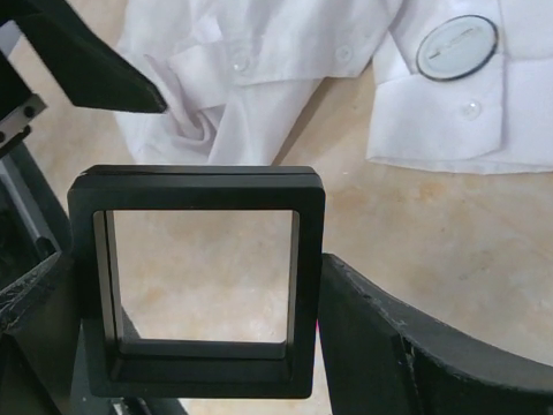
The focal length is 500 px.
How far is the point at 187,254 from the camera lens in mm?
371

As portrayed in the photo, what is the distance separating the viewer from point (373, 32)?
30.9cm

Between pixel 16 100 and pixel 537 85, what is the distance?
26.1 centimetres

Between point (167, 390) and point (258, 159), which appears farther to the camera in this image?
point (258, 159)

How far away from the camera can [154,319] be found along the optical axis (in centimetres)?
37.0

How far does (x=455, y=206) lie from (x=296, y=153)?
10.9 centimetres

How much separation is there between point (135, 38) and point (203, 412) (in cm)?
32.7

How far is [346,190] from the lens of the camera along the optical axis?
1.032 ft

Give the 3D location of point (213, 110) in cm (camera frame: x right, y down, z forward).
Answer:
(-4.7, -7.1, 36.1)

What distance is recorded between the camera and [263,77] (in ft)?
0.970

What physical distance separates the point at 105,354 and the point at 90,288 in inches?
0.80

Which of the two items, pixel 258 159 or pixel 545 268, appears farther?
pixel 258 159

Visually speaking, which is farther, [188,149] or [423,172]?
[188,149]

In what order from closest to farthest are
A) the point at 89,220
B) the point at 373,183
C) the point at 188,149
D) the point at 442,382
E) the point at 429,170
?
the point at 442,382 < the point at 89,220 < the point at 429,170 < the point at 373,183 < the point at 188,149

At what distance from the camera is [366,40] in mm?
311

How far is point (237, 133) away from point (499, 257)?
0.552ft

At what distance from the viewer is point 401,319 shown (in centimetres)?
9.8

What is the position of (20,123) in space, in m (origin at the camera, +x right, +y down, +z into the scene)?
(-0.127, -0.041, 0.232)

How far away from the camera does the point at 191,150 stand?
0.352 m

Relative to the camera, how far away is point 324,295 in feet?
0.438

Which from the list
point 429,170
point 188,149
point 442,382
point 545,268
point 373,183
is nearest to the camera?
point 442,382

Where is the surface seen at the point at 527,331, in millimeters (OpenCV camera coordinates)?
(114, 57, 246)

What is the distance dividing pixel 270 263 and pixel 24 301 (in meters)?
0.237
